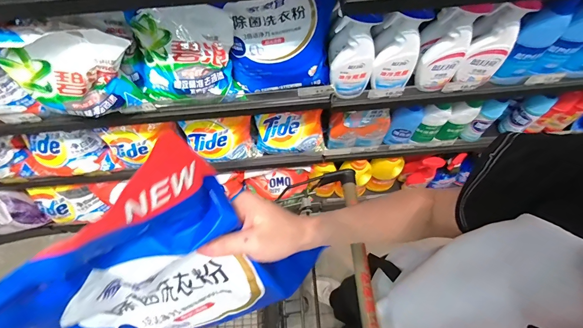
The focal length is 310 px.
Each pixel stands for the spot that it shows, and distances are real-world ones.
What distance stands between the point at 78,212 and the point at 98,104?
788 mm

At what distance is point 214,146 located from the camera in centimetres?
95.3

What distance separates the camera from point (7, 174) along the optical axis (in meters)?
1.016

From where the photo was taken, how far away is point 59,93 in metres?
0.654

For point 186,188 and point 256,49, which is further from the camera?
point 256,49

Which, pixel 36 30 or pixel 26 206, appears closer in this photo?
pixel 36 30

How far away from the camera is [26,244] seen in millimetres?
1566

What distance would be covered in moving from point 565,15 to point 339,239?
0.693 metres

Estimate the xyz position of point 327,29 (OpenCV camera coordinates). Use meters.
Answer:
(0.084, -0.310, 0.709)

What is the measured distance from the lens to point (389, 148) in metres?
1.081

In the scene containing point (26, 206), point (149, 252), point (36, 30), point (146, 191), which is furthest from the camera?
point (26, 206)

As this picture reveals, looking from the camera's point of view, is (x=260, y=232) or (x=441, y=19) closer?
(x=260, y=232)

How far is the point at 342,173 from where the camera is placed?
0.620 meters

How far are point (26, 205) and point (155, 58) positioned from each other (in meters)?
1.002

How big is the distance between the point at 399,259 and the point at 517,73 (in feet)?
1.916

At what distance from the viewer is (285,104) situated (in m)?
0.793

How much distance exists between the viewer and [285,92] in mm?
762

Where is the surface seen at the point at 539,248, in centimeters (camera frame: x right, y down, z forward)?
(17.2, 5.8, 21.3)

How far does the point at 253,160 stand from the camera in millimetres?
1096

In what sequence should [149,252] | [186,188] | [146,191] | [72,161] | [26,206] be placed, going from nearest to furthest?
[146,191], [186,188], [149,252], [72,161], [26,206]

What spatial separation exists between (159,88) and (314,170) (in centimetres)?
62.6

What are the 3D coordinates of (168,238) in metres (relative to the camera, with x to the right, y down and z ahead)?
(-0.098, 0.059, 0.245)

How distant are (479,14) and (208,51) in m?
0.569
